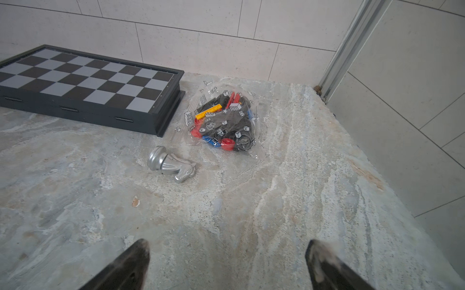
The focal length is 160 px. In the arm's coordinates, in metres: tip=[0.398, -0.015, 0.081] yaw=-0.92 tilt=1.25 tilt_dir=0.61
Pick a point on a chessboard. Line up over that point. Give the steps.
Chessboard: pixel (57, 82)
Spot straight below the gripper: (213, 276)
Error right in the image ≈ -0.230 m
Error up in the image ≈ 0.201 m
Image right, in the arm's axes = (cos(yaw), sin(yaw)) = (cos(-0.92), sin(-0.92)) = (0.606, -0.796)
Image up, in the arm's axes = (-sin(yaw), cos(yaw)) = (0.796, 0.606)
Move = error right × image right + error up × image up = -0.230 × (0.606, -0.796) + 0.201 × (0.796, 0.606) = (0.021, 0.305) m
Target = tip + move = (0.398, -0.015) + (0.021, 0.305) = (0.419, 0.290) m
Length of the move = √(0.021² + 0.305²) = 0.306 m
Lined up already (within 0.02 m)? 0.306 ≥ 0.02, so no
